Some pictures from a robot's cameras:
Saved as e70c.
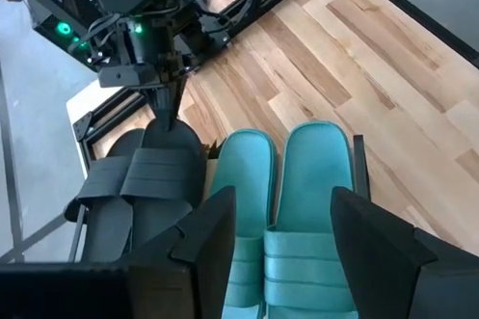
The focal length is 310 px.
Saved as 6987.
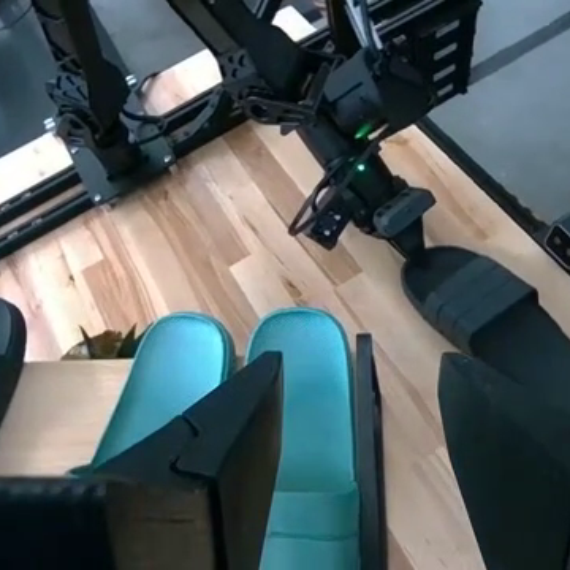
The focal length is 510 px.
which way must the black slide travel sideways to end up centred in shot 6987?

left

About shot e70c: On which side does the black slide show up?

left

